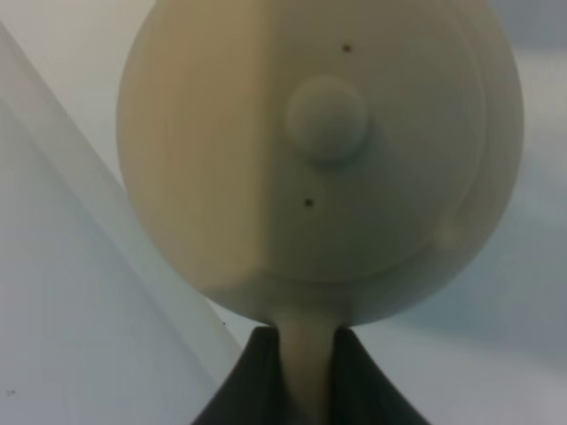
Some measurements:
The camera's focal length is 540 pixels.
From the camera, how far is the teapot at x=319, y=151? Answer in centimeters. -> Approx. 10.0 centimeters.
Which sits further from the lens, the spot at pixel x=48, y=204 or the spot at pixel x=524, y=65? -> The spot at pixel x=48, y=204.
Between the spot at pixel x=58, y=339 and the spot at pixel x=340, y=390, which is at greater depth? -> The spot at pixel x=58, y=339.
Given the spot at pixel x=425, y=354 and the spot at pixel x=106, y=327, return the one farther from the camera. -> The spot at pixel x=106, y=327.
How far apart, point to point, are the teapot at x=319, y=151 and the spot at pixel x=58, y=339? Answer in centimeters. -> Approx. 26.4 centimeters.
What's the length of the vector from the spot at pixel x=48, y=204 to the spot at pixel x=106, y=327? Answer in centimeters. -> Approx. 7.9 centimeters.
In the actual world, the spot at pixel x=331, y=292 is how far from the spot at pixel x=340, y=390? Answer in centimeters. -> Approx. 2.0 centimeters.
